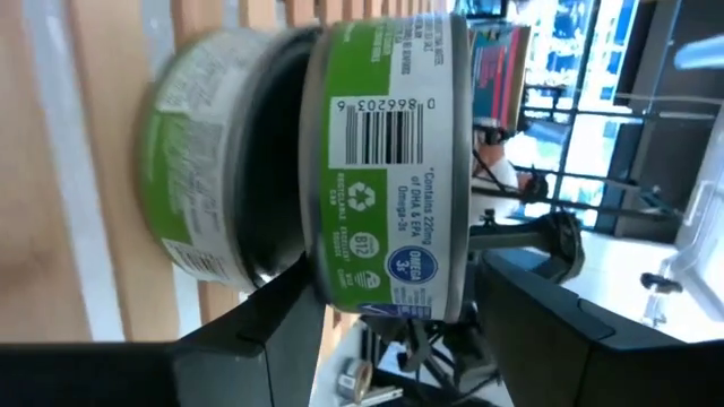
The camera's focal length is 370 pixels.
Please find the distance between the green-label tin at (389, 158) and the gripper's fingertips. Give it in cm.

The distance from the fingertips to the green-label tin at (389, 158) is 4.4 centimeters.

